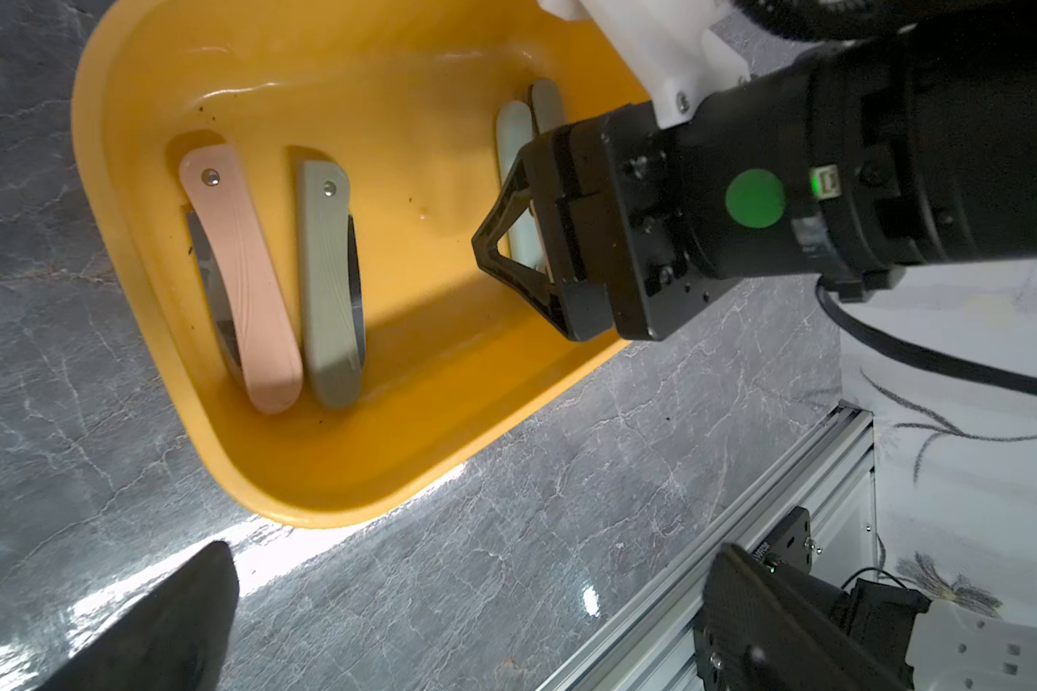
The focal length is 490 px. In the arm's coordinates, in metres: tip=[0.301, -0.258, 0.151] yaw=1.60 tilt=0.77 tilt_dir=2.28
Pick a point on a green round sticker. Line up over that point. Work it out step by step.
Green round sticker: pixel (755, 198)
Spot straight below the gripper: (281, 429)
Gap right in the image ~ 0.084 m
Gap up in the image ~ 0.074 m
Image right, in the arm's axes = (cos(yaw), sin(yaw)) = (cos(1.60), sin(1.60)) = (-0.029, 1.000)
Image up, in the arm's axes = (-sin(yaw), cos(yaw)) = (-1.000, -0.029)
Move = gap right * image right + gap up * image up = 0.084 * (-0.029, 1.000) + 0.074 * (-1.000, -0.029) = (-0.076, 0.082) m
New position = tip + move = (0.301, -0.258) + (-0.076, 0.082) = (0.225, -0.176) m
Length of the move = sqrt((-0.076)**2 + 0.082**2) = 0.112 m
Lined up before the move (within 0.02 m)? 0.112 >= 0.02, so no
